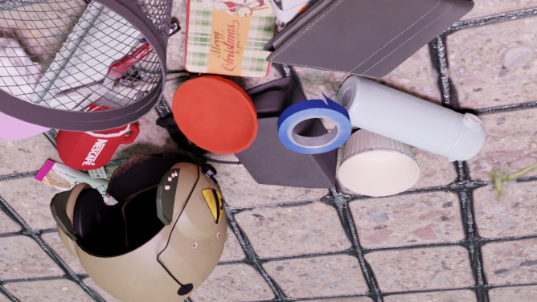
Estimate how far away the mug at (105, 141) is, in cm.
108.8
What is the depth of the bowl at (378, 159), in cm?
108.5
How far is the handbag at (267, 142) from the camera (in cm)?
109.1
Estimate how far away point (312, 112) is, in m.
0.958
